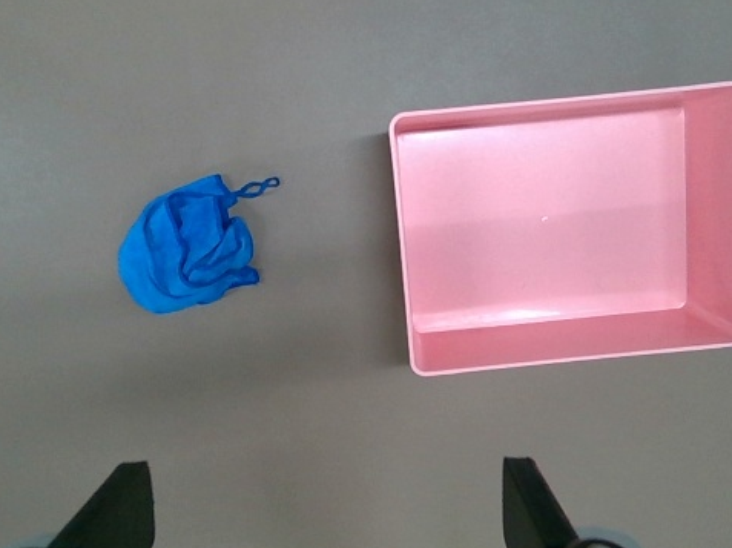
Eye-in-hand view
How far into the scene is the surface at (602,307), counting from the camera in millimetres? Roughly is fine.
638
Find the real distance, not the image one, between the surface at (614,95) and the surface at (399,416). Measure in millimetres. Roughly is fine.
395
What depth does the camera see the surface at (399,416) at in millimetres? Roughly is fine.
669
From the camera, how far is the surface at (272,95) in millimetres? Roughly is fine.
601
When you look at this picture and think about how far things are from the camera, which would you say is nearer, the surface at (137,54) or the surface at (614,95)?
surface at (614,95)
Find the depth of the surface at (195,330). Measure in millimetres. Roughly is fine.
653
So how far is the surface at (137,54) from the surface at (195,330) in millimetres? Roughly is fine.
295
